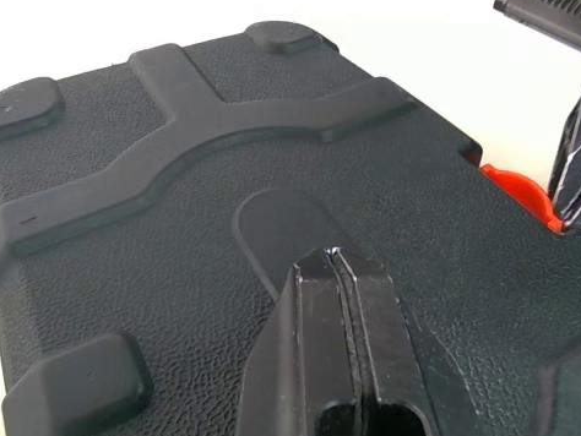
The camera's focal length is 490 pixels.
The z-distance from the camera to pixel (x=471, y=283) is 10.7 centimetres.
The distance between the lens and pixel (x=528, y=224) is 11.7 centimetres.
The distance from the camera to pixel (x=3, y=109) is 14.2 centimetres.
